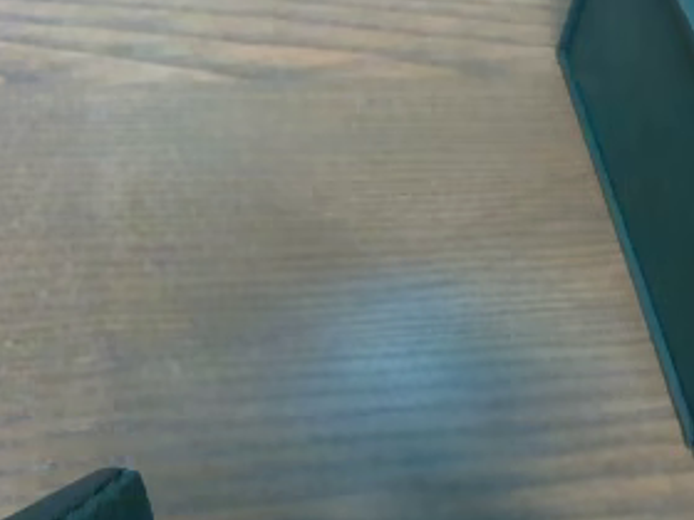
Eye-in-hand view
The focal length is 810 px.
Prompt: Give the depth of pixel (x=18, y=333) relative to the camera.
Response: 24.3 centimetres.

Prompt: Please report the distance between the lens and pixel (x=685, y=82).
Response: 21.8 centimetres.

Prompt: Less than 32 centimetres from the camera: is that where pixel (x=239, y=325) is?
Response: Yes.

